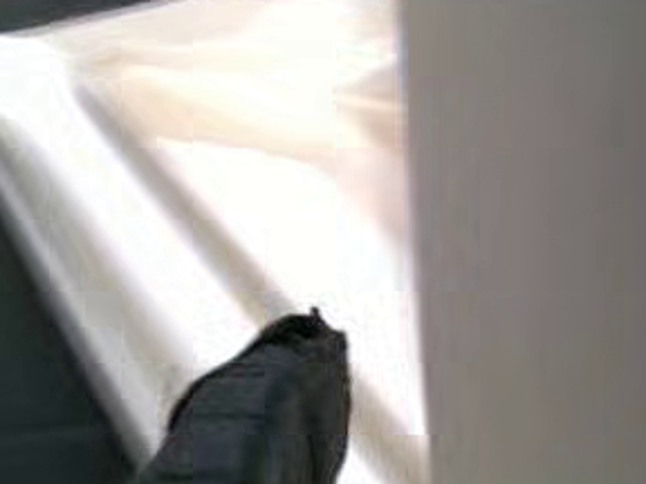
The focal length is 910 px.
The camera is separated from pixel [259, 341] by 10.9 cm.
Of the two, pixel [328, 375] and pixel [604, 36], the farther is pixel [328, 375].
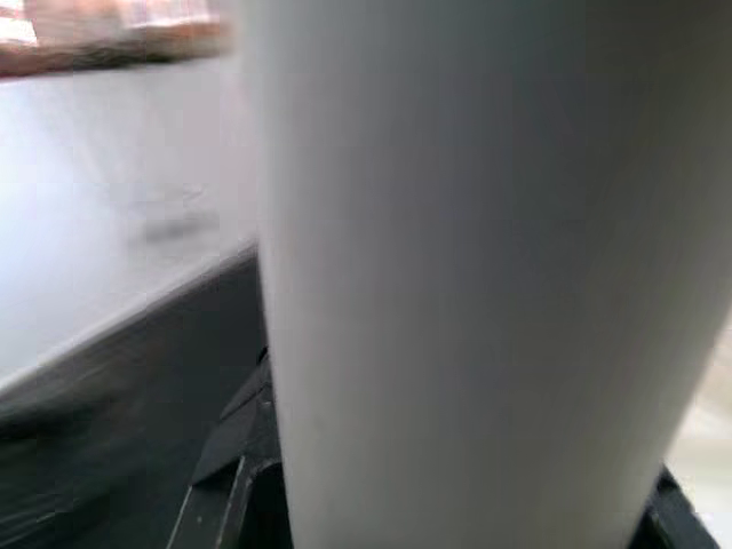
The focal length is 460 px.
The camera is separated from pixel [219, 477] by 6.3 cm.
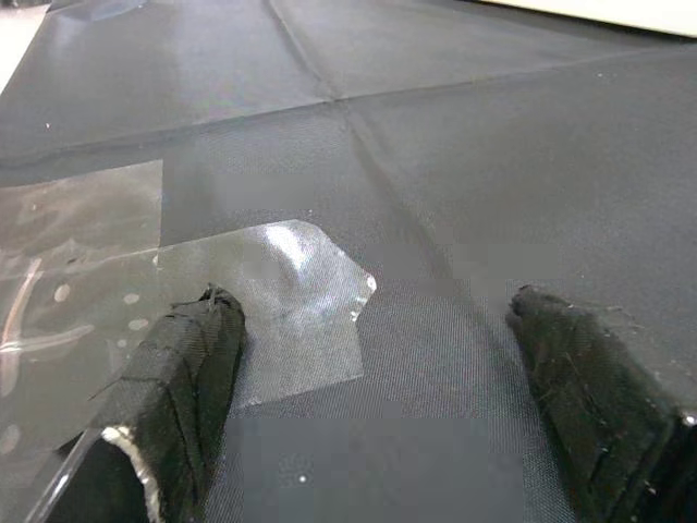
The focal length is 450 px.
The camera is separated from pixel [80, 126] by 19.0 cm.
